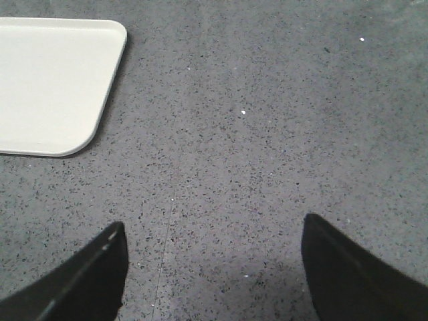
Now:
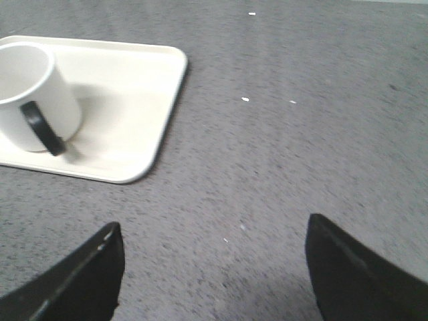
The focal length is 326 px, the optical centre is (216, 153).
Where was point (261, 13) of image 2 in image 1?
out of view
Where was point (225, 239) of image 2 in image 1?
[172, 200]
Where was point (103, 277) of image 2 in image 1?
on the gripper
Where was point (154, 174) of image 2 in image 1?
[98, 145]
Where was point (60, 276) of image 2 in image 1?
on the gripper
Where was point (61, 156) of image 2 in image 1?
out of view
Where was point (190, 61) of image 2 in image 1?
[131, 34]
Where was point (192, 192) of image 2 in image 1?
[138, 159]
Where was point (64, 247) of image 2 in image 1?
[4, 224]
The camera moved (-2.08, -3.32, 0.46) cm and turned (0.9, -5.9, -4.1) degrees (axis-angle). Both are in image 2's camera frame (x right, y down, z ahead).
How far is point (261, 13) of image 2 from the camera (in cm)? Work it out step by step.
Match in image 1: out of view, so can't triangulate
Estimated depth ≈ 51.5 cm
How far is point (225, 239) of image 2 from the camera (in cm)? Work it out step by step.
Match in image 1: (172, 200)
Lens distortion: small
With the camera's turn undone = (172, 200) rotated by (-0.9, 5.9, 4.1) degrees = (202, 203)
Disparity in y = 203 - 239 = -36 px
Pixels from centre = 203 - 153 = 50 px
Depth = (focal length · move down - pixels from centre · move ahead) / disparity = (326 · (-3.32) - 50 · 0.46) / (-36) = (-1082.32 - 23) / (-36) = -1105.32 / (-36) = 30.7 cm
